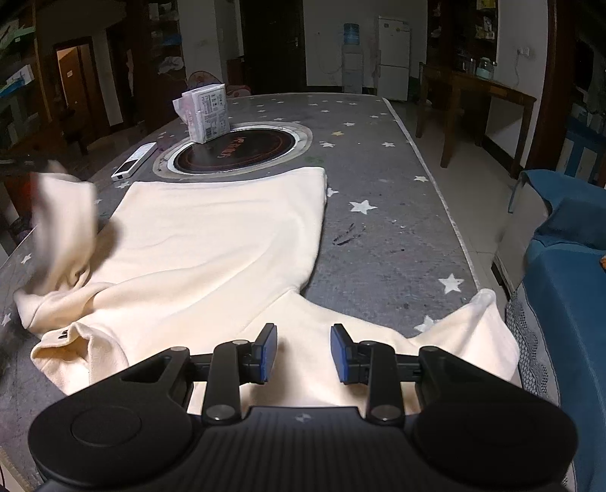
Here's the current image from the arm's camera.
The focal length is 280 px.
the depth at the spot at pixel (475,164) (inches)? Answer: 78.9 inches
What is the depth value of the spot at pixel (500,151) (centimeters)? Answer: 203.1 centimeters
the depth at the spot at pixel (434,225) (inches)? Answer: 11.3 inches
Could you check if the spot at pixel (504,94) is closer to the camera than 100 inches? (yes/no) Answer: yes
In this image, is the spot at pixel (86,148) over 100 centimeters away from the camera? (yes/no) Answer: yes
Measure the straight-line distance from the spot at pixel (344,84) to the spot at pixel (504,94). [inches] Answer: 120.4 inches
